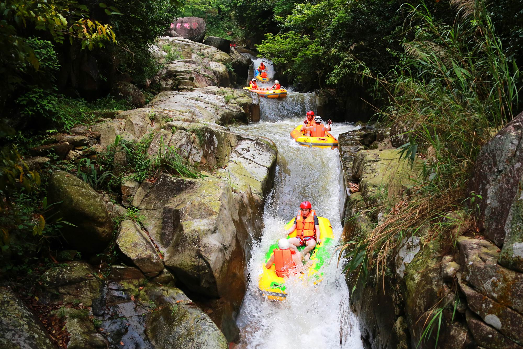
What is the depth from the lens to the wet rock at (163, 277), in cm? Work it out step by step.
Opposite edges: (149, 279), (174, 284)
Real size across the line of sight: about 32.8 cm
Size in pixels = sqrt((174 - 149)^2 + (284 - 279)^2) = 25 px
Focal length: about 350 px
Distance = focal length * real size / size in pixels = 350 * 32.8 / 25 = 459.2 cm
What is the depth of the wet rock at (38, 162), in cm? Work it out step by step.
Opposite edges: (24, 163), (50, 159)
Real size across the line of sight: about 34.4 cm
Size in pixels = sqrt((50 - 24)^2 + (163 - 159)^2) = 26 px
Distance = focal length * real size / size in pixels = 350 * 34.4 / 26 = 463.1 cm
